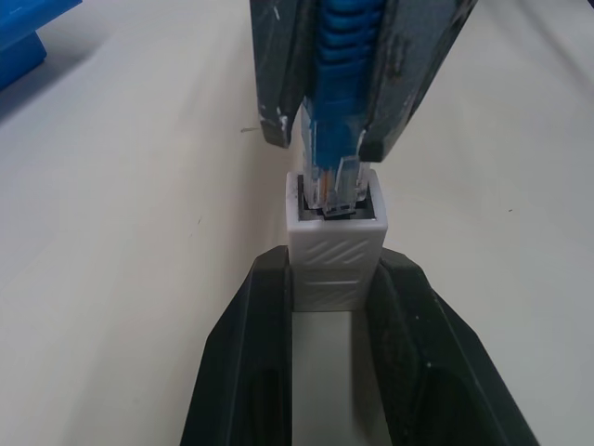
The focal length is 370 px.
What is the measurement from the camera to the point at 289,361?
6.6cm

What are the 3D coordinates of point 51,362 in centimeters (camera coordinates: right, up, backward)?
(-6.3, -3.6, -9.3)

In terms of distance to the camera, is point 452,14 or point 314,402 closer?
point 452,14

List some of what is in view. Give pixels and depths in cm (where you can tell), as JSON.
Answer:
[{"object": "blue cable", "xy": [341, 56]}, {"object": "white coupler", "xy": [334, 255], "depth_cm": 7.8}]

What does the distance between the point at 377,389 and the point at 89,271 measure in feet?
0.29

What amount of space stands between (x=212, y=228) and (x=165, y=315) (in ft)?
0.10

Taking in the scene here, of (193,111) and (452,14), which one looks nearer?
(452,14)

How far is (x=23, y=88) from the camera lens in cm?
17.4

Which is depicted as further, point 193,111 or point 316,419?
point 193,111

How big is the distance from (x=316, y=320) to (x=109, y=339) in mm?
55

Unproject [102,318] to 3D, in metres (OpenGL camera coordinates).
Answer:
(-0.054, -0.026, -0.100)

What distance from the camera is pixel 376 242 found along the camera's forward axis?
7.5 centimetres

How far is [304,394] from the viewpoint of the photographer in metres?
0.09

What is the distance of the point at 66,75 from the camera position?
180 millimetres

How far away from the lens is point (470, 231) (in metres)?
0.12

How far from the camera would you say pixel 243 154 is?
144mm

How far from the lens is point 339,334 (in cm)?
9.3

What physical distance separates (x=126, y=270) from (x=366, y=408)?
0.08 meters
